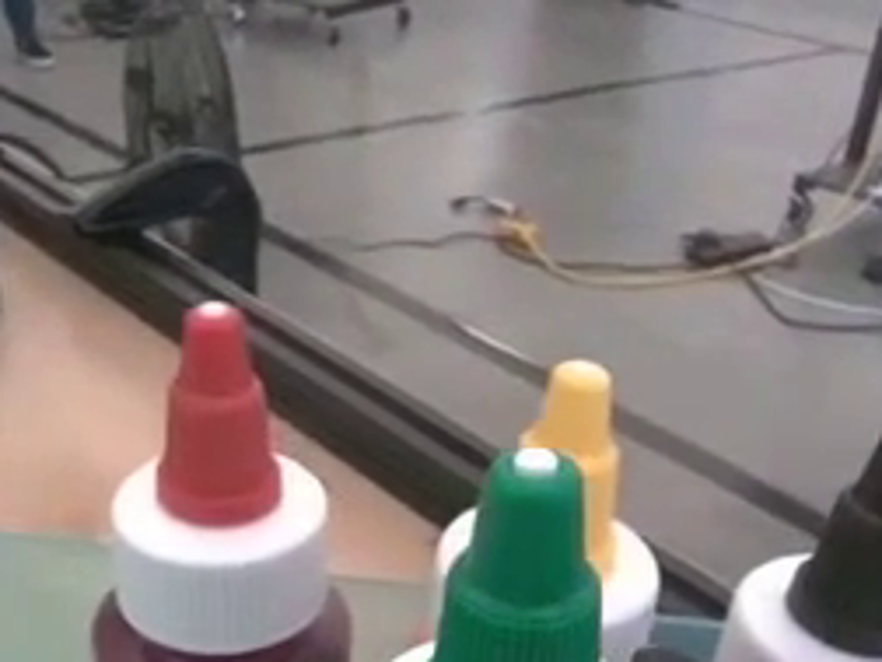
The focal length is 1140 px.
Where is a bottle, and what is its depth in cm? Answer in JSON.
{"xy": [218, 628], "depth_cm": 13.7}
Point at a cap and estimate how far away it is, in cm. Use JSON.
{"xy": [582, 387], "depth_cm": 12.4}
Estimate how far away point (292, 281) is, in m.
2.451
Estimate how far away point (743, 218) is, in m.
2.891
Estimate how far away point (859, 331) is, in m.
2.430
